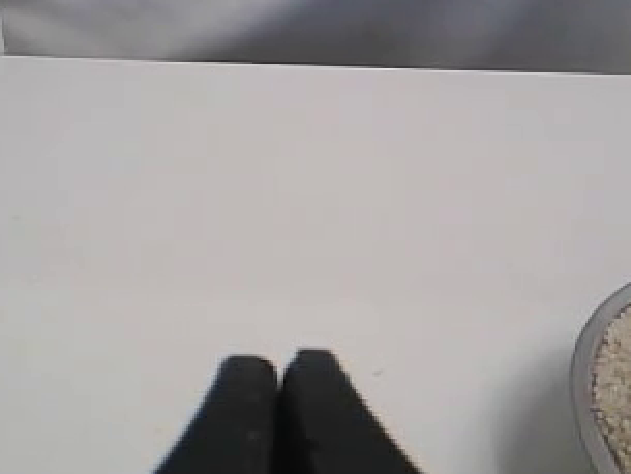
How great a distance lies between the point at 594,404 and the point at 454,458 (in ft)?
0.192

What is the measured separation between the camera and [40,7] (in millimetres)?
766

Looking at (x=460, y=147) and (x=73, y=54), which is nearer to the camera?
(x=460, y=147)

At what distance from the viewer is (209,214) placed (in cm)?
51.4

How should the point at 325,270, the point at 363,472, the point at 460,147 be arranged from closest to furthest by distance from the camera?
the point at 363,472 → the point at 325,270 → the point at 460,147

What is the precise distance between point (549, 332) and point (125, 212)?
0.701 feet

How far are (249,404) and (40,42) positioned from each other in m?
0.731

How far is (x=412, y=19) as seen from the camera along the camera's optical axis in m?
0.865

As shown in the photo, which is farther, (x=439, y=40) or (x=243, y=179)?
(x=439, y=40)

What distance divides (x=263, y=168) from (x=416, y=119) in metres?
0.115

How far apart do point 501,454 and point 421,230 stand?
0.149m

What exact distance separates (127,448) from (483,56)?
0.616 meters

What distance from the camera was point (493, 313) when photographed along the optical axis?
1.520ft

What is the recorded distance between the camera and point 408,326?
45.1cm

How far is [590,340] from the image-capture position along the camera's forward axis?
1.283ft

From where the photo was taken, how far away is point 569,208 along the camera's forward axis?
54.4cm

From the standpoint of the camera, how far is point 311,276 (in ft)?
1.561

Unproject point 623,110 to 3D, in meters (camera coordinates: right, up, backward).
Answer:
(0.191, 0.079, -0.642)

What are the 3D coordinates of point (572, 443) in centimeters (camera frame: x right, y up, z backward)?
(9.9, -8.0, -40.4)

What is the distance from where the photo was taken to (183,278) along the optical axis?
18.47 inches

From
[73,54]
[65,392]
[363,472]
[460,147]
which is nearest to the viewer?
[363,472]

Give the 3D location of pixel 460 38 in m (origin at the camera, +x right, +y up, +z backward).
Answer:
(0.126, 0.173, -0.887)

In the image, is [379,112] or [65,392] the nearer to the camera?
[65,392]
